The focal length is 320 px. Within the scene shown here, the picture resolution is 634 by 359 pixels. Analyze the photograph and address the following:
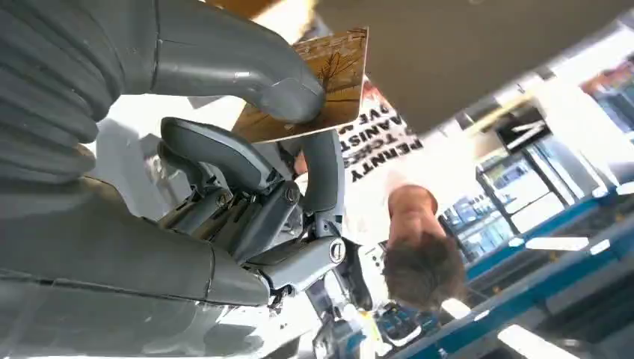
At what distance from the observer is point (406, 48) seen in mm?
375

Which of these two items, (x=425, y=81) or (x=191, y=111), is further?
(x=191, y=111)

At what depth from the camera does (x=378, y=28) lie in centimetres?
39.7

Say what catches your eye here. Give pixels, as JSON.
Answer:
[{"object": "tan printed card", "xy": [330, 81]}]

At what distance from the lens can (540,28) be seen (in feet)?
1.120

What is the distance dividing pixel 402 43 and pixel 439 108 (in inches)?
3.95

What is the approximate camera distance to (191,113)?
0.521 m

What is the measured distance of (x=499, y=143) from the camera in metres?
2.731

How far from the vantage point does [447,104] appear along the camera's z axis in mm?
336

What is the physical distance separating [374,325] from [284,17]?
74.51 inches

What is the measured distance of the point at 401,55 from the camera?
1.223 feet

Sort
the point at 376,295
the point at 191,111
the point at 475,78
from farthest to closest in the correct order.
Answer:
the point at 376,295, the point at 191,111, the point at 475,78

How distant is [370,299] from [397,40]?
5.706 feet

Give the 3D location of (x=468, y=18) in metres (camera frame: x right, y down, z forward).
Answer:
(0.174, -0.189, 0.370)

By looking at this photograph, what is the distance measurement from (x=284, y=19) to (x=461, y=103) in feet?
0.898

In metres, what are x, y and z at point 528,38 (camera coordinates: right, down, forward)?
(0.224, -0.153, 0.340)

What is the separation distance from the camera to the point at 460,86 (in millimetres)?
341
